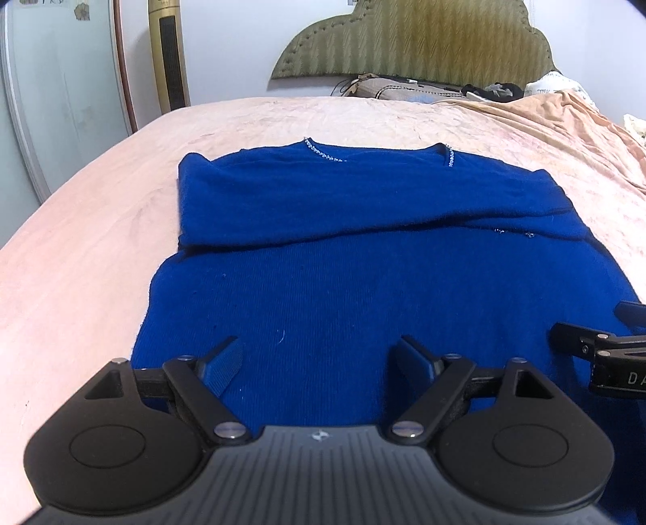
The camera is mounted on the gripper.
- From where the camera stands, is the spot at (416, 164) or the spot at (574, 311) closer?
- the spot at (574, 311)
- From where the camera stands, is the spot at (99, 280) or the spot at (247, 116) closer?
- the spot at (99, 280)
- From where the camera stands, is the spot at (343, 80) or the spot at (268, 228) closer?
- the spot at (268, 228)
- Are the camera and the spot at (425, 406) separated by more than 10 centimetres?
- no
- Determine the distance from the spot at (574, 311) to the spot at (247, 116). A rough figure will do.
- 58 centimetres
